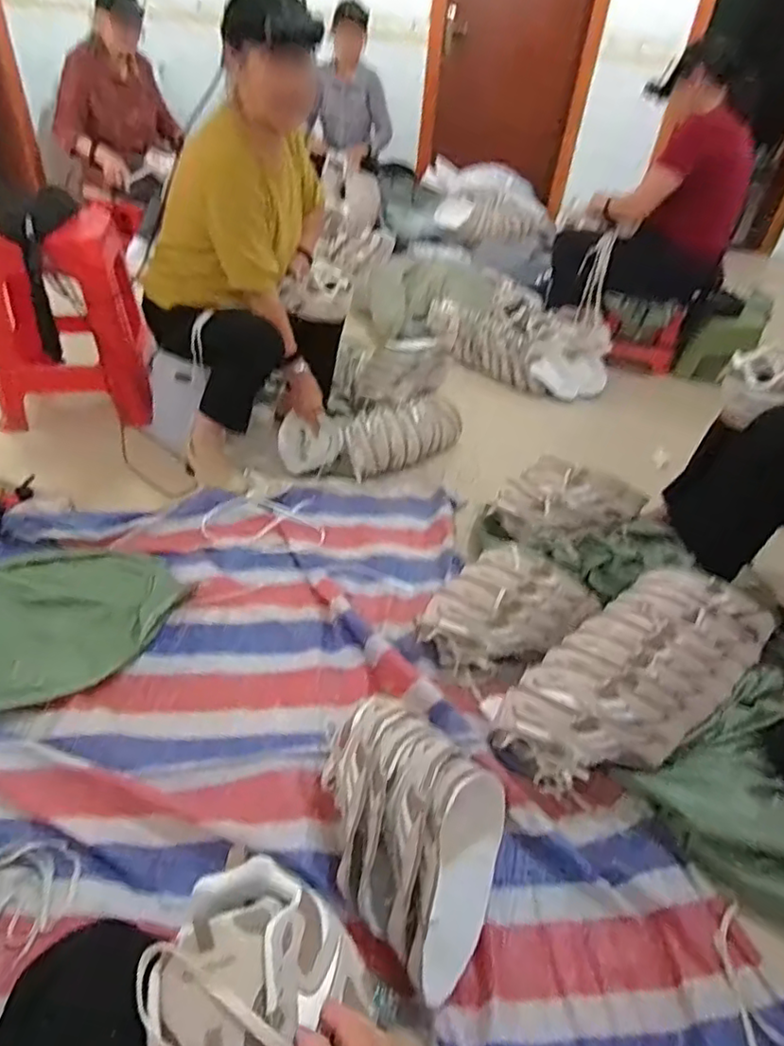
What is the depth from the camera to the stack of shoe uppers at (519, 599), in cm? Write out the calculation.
Edges: (439, 661), (559, 566)
Physical span across the line of sight ~ 28.3 cm
Apparent span = sqrt((559 - 439)**2 + (661 - 566)**2) = 153 px
Focal length ~ 590 px
Depth = focal length * physical span / apparent span = 590 * 28.3 / 153 = 109.1 cm
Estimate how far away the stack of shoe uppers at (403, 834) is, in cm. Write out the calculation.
Edges: (373, 696), (436, 1008)
Physical span across the line of sight ~ 42.4 cm
Apparent span = sqrt((436 - 373)**2 + (1008 - 696)**2) = 318 px
Depth = focal length * physical span / apparent span = 590 * 42.4 / 318 = 78.7 cm
